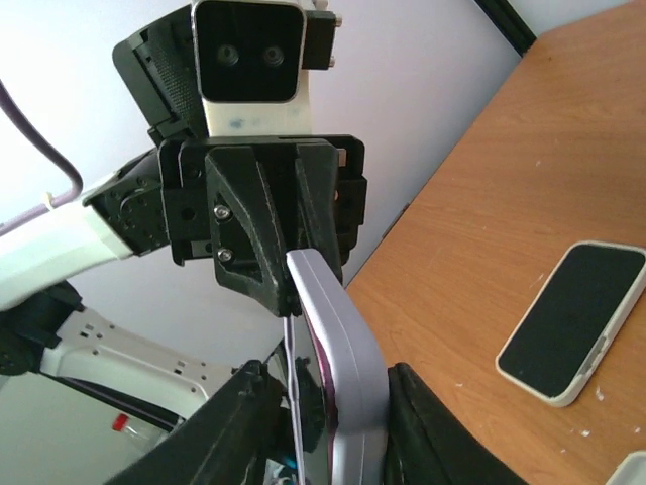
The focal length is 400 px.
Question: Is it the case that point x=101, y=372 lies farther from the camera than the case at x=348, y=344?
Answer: yes

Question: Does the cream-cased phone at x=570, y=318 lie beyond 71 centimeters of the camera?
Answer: no

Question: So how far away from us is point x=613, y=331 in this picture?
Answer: 31.0 centimeters.

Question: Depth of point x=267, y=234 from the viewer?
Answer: It's roughly 13.7 centimeters from the lens.

